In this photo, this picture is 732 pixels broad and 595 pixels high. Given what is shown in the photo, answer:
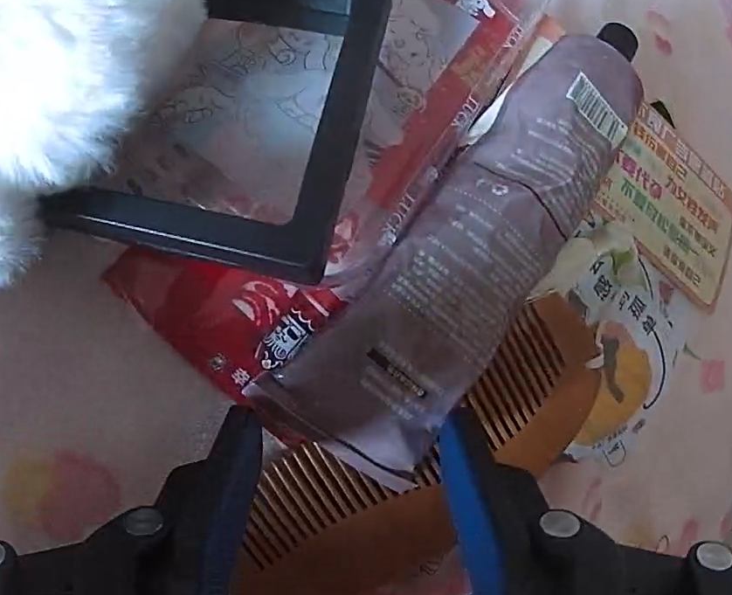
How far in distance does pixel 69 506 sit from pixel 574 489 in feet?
0.566

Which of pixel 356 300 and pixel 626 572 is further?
pixel 356 300

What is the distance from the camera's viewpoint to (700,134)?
0.232m

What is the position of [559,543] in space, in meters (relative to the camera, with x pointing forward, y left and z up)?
(0.072, -0.030, -0.038)

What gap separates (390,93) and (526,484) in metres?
0.090

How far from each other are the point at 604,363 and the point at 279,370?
3.82 inches

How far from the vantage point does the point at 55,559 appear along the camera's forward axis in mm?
71

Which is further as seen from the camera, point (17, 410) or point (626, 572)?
point (17, 410)

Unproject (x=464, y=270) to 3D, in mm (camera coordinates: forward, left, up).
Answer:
(114, -21, 6)

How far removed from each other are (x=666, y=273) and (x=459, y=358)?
0.091 m

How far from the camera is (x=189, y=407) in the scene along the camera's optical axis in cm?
11.9

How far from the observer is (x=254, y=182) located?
11.7 cm

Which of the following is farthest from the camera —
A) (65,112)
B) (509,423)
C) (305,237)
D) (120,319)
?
(509,423)

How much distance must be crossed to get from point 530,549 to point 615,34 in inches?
5.43

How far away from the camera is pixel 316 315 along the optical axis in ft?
0.427

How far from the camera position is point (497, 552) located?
7.5cm

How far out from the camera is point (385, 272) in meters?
0.116

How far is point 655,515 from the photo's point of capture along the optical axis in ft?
0.729

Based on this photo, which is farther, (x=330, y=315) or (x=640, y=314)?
(x=640, y=314)

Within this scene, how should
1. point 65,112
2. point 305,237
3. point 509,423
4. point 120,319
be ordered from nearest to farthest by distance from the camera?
point 65,112 → point 305,237 → point 120,319 → point 509,423

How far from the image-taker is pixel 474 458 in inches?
3.88

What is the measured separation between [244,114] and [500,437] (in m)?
0.104

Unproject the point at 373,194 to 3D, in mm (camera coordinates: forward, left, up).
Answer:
(116, -2, 22)
